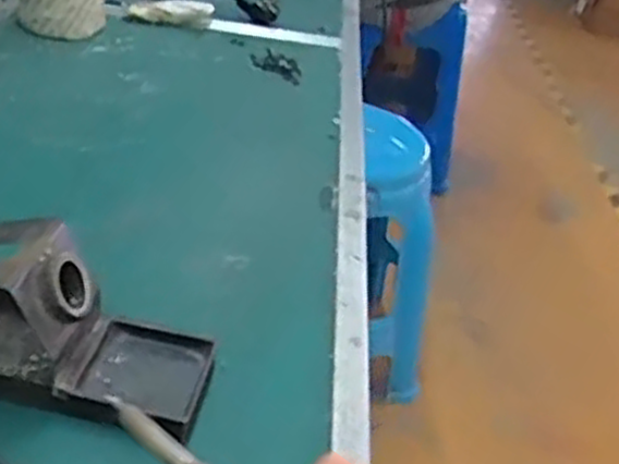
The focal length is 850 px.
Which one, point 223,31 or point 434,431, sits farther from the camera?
point 434,431

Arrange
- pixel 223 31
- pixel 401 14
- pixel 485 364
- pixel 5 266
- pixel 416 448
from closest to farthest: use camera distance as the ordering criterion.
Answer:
pixel 5 266 < pixel 223 31 < pixel 416 448 < pixel 485 364 < pixel 401 14

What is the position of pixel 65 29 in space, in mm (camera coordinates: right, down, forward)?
(-256, -213, 872)

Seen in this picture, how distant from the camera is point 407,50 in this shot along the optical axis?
7.939ft

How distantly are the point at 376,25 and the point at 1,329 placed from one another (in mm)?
1737

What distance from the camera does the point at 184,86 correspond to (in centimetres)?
81.7

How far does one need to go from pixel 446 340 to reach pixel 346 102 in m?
1.020

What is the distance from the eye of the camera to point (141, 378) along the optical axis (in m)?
0.450

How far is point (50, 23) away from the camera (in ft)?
2.854

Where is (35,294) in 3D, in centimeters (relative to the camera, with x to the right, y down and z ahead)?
(-13.5, 3.1, 41.0)

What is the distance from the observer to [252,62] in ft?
2.933

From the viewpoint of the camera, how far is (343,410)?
460 millimetres

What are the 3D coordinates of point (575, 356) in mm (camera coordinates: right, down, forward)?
(509, 240, 1696)

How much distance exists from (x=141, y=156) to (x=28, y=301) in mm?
313

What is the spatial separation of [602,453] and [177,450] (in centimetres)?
139.8

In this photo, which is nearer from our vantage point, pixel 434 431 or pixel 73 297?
pixel 73 297

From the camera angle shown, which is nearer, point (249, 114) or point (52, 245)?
point (52, 245)

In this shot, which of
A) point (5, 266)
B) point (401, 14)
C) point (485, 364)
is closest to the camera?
point (5, 266)

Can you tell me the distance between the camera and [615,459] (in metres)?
1.560

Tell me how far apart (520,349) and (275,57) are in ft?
3.505

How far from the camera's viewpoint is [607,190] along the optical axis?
2816 mm

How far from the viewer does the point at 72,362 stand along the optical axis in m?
0.436
